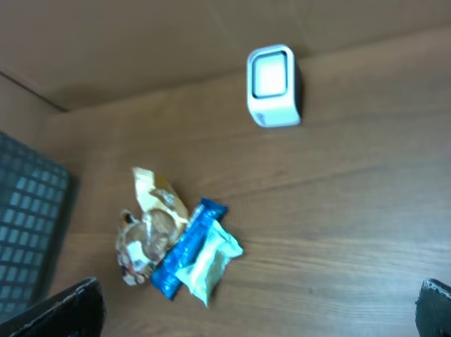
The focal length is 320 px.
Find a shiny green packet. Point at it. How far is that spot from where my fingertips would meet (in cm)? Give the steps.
Where the fingertips would meet: at (258, 296), depth ≈ 9.5 cm
Shiny green packet: at (200, 274), depth ≈ 51.7 cm
Ahead = object depth − fingertip depth = 51.7 − 9.5 = 42.2 cm
Right of the fingertips ≈ -9.3 cm
Down from the fingertips ≈ 12.1 cm
Distance = √(ahead² + right² + down²) = √(42.2² + (-9.3)² + 12.1²) = 44.9 cm
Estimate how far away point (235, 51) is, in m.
0.687
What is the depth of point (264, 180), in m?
0.592
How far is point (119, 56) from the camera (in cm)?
76.0
